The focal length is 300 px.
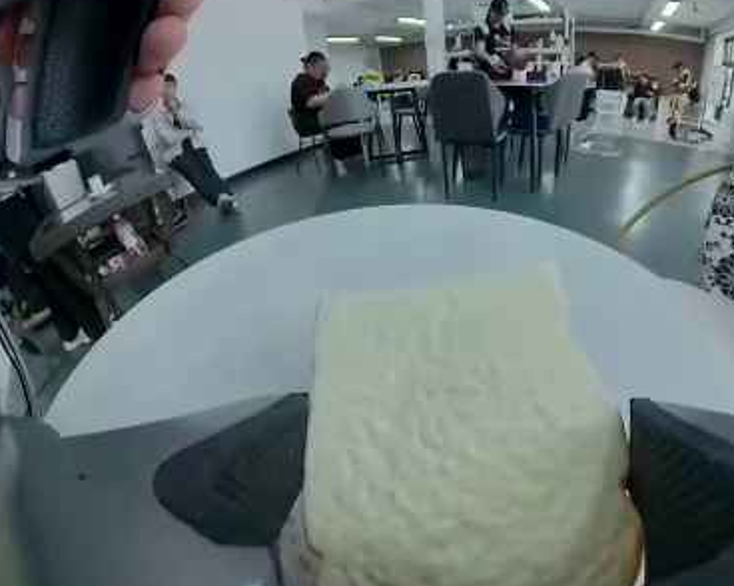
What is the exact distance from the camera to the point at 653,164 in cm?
189.4

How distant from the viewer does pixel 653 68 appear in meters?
3.871

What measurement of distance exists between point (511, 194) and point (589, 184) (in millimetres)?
691

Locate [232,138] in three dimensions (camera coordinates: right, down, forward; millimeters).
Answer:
(-1646, -1711, 3265)

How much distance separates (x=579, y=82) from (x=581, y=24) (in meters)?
6.909

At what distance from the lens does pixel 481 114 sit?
1347mm

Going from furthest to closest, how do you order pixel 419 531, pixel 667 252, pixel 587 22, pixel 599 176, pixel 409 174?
pixel 587 22, pixel 409 174, pixel 599 176, pixel 667 252, pixel 419 531

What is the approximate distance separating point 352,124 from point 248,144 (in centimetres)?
178.3

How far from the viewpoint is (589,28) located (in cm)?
423.8

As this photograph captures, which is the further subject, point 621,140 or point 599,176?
point 621,140

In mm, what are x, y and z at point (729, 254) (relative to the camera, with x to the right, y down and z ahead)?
(556, -43, 249)

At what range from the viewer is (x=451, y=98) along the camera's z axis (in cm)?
138.7

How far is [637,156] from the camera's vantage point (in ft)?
6.919

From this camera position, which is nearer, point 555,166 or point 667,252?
point 667,252

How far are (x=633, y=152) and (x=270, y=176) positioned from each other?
13.894 ft

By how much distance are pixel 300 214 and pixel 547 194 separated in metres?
1.849

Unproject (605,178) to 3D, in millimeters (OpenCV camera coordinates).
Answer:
(1876, -914, 1784)

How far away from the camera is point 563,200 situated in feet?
5.333

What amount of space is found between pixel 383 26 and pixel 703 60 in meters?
8.003

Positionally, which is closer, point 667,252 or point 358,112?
point 667,252

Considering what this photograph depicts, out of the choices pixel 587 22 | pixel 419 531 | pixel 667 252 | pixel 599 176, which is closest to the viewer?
pixel 419 531

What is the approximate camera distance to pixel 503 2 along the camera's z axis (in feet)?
5.896

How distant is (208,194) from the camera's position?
99.19 inches
